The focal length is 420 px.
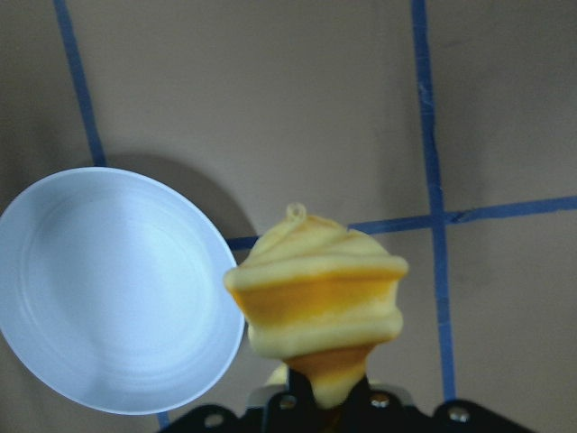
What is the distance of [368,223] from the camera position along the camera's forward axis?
0.316 meters

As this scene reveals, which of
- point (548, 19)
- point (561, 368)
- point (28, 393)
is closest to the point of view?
point (548, 19)

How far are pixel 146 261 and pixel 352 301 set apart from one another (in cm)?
24.5

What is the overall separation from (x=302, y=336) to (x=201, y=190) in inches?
8.35

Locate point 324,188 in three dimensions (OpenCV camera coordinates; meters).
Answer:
(0.025, -0.021, 0.312)

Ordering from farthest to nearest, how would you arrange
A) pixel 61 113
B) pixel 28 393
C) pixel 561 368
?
pixel 28 393
pixel 561 368
pixel 61 113

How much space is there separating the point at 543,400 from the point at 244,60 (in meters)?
0.356

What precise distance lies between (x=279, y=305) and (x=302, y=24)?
0.729ft

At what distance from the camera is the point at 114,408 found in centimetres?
34.2

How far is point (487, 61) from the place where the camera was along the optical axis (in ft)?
0.931

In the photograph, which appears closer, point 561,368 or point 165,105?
point 165,105

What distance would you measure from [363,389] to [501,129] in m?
0.241

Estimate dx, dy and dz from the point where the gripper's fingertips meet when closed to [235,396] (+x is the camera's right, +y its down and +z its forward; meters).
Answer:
(-0.060, 0.100, 0.207)

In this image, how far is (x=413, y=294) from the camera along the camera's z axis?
327 millimetres

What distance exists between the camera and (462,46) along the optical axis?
282mm

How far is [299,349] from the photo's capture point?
0.129 meters

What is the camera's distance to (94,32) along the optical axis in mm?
296

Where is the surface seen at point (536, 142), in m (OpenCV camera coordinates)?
(0.173, -0.052, 0.294)

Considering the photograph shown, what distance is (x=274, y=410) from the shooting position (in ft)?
0.362

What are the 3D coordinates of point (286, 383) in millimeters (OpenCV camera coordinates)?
(-1, 52, 131)

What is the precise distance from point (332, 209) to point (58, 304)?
9.44 inches

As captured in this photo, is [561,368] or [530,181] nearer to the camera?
[530,181]

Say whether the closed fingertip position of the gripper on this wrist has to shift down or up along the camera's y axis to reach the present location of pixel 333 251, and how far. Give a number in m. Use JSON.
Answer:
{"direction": "up", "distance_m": 0.047}

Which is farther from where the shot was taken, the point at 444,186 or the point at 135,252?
the point at 135,252

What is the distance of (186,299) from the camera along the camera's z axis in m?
0.342

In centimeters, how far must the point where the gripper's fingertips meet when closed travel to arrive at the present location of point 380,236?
17.3

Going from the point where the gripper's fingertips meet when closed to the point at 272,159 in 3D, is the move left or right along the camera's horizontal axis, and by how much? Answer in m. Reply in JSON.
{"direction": "left", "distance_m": 0.025}
